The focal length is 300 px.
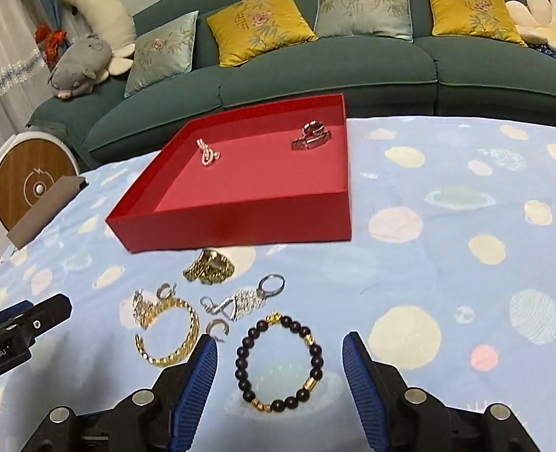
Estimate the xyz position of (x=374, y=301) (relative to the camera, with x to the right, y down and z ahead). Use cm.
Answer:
(6.7, 5.1, 19.6)

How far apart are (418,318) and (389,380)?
0.116m

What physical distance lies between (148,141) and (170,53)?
1.632ft

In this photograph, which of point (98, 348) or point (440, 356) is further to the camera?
point (98, 348)

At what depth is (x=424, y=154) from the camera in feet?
1.032

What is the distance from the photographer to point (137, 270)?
0.285 meters

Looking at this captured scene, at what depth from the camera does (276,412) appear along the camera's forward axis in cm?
15.3

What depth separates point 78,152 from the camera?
3.825 ft

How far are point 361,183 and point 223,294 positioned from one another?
0.176 metres

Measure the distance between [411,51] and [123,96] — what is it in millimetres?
1343

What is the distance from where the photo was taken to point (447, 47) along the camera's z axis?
0.773 meters

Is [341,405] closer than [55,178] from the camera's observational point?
Yes

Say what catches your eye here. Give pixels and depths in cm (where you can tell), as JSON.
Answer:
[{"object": "gold chain bracelet", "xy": [175, 334]}, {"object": "red tray", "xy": [239, 232], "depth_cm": 25.5}, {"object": "black bead bracelet", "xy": [280, 363]}, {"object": "gold watch", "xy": [211, 266], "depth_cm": 24.8}]

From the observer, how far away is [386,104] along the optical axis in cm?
85.4

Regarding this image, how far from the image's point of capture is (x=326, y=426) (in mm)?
140

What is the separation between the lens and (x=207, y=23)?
4.006ft

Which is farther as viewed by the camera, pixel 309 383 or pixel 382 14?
pixel 382 14

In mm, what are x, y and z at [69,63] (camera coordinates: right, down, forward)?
(-960, -799, 1002)
